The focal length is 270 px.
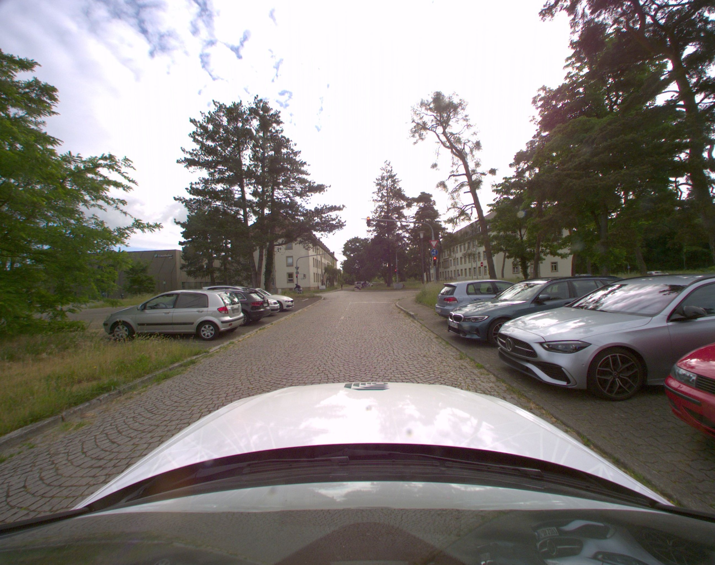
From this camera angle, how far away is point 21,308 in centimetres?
598

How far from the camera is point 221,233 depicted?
2314 cm

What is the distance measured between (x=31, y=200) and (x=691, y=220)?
20.3m

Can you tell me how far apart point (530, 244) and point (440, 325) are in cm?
2837

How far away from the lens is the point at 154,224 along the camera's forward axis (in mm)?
10322

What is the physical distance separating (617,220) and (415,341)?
8035 millimetres

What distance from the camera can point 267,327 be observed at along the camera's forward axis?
1046 centimetres

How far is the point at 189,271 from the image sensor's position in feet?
155

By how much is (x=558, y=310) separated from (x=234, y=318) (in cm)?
837

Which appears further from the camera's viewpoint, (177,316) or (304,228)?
(304,228)

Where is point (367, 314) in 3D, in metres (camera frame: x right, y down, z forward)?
(0.22, 1.58, 12.88)

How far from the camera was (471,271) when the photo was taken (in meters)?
71.0

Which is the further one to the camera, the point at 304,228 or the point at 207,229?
the point at 304,228

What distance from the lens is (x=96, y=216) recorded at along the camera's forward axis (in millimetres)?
10634

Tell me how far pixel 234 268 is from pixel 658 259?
11781 cm

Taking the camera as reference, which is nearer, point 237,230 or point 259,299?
point 259,299

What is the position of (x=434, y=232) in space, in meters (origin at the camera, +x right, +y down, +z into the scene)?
(11.65, -7.68, 43.04)

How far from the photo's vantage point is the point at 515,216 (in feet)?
105

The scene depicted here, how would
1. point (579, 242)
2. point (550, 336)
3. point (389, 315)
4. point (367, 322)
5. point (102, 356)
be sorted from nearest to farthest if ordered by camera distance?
point (550, 336)
point (102, 356)
point (367, 322)
point (389, 315)
point (579, 242)

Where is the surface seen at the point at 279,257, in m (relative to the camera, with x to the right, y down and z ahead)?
(-17.71, -4.85, 56.94)

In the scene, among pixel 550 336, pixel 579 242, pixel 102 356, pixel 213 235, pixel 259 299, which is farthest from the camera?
pixel 213 235

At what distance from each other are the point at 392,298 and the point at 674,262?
9601 cm

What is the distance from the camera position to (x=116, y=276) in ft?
33.8
